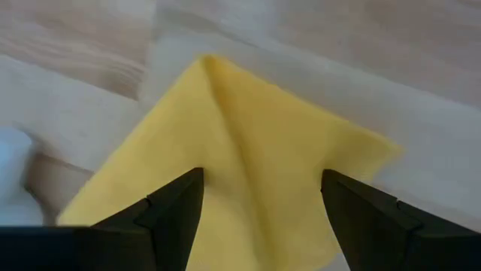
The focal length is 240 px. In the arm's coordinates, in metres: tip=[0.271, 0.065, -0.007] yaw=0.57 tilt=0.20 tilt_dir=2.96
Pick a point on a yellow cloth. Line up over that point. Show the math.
Yellow cloth: pixel (248, 150)
Spot straight below the gripper: (264, 175)
Offset right in the image: about -0.008 m
Offset up in the image: about 0.011 m
Image right, in the arm's axes = (cos(yaw), sin(yaw)) = (cos(0.57), sin(0.57)) = (0.842, 0.540)
Image up, in the arm's axes = (-sin(yaw), cos(yaw)) = (-0.540, 0.842)
Move = offset right * image right + offset up * image up = -0.008 * (0.842, 0.540) + 0.011 * (-0.540, 0.842) = (-0.013, 0.005) m
Target = tip + move = (0.271, 0.065) + (-0.013, 0.005) = (0.258, 0.070) m
Distance to move = sqrt((-0.013)^2 + 0.005^2) = 0.014 m
Lined up before the move (within 0.02 m)? 0.014 < 0.02, so yes
